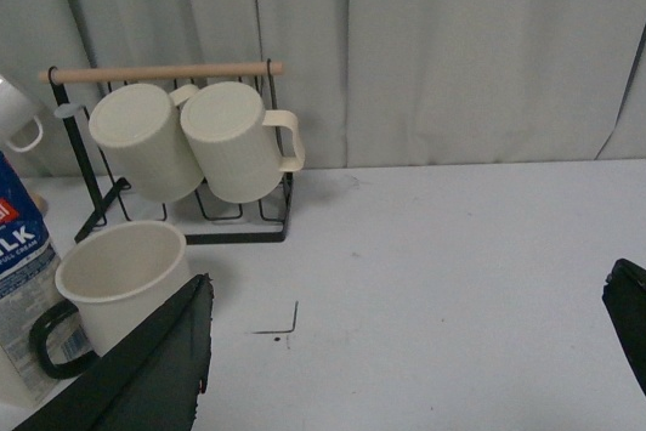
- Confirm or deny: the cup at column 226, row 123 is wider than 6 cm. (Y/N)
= Y
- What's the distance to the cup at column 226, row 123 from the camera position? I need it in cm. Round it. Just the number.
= 43
